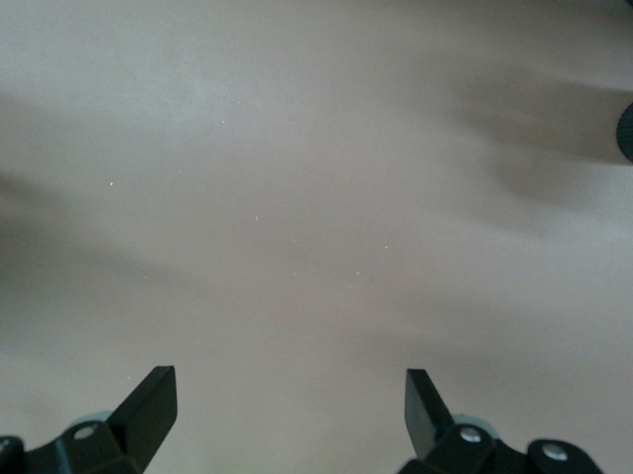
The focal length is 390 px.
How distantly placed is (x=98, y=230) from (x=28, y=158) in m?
0.145

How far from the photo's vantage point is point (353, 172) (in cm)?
55.2

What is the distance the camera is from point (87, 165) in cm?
57.6

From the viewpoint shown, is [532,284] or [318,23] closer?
[318,23]

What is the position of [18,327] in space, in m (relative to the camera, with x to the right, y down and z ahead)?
(-0.477, 0.145, 0.626)

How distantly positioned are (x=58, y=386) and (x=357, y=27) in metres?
0.723

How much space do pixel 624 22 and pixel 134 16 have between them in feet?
2.141

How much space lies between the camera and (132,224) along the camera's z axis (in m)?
0.586

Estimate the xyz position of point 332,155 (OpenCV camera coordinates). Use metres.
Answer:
(0.023, -0.115, 0.551)

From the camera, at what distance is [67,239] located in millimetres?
597

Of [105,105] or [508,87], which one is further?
[105,105]

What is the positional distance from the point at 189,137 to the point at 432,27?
0.366 metres

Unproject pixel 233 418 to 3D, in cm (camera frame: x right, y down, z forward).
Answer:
(-13.3, 29.3, 62.9)

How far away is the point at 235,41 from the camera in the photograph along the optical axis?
0.534 m

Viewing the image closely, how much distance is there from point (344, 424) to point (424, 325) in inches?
8.09

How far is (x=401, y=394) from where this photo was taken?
0.604 meters

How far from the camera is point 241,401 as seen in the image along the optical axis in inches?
24.55

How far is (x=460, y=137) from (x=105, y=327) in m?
0.608

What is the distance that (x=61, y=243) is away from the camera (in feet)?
1.964

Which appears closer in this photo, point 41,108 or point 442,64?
point 442,64

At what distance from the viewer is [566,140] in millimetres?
527
